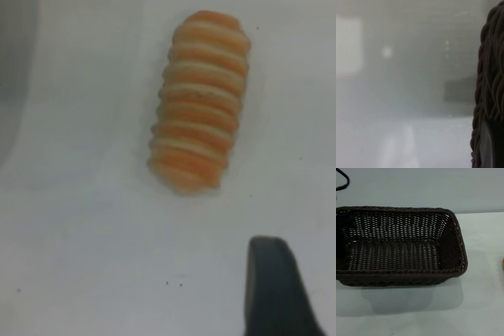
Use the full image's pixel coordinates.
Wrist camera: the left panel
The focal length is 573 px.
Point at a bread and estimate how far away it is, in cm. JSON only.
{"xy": [199, 113], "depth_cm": 41.2}
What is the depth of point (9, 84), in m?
0.483
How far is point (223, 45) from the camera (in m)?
0.436
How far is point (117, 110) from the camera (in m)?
0.467
